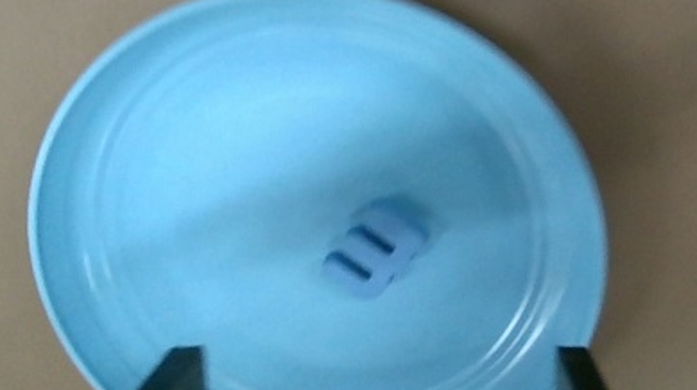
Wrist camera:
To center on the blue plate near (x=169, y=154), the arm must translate left.
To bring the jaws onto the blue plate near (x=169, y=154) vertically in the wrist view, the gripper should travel 1.5 inches up.
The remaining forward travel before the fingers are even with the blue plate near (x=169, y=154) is 3.3 inches.
